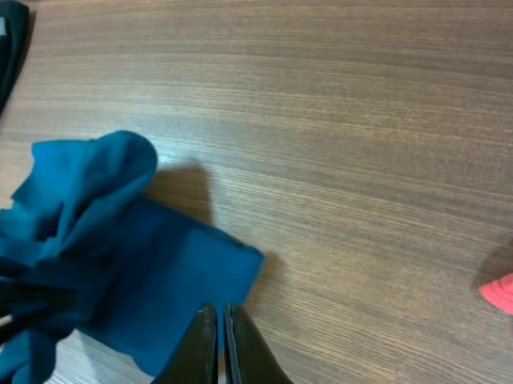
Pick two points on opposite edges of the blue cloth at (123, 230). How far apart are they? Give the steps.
Physical span ≈ 22.1 cm
Edge pixels: (121, 131), (126, 353)
Span in pixels = √((126 - 121)² + (353 - 131)²) = 222 px
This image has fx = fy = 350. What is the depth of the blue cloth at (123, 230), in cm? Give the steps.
Depth = focal length · physical span / span in pixels = 350 · 22.1 / 222 = 34.8 cm
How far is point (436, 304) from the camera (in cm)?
27.6
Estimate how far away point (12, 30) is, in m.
0.55
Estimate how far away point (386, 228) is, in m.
0.30
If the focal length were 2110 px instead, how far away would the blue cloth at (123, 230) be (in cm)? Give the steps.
Depth = focal length · physical span / span in pixels = 2110 · 22.1 / 222 = 210.0 cm
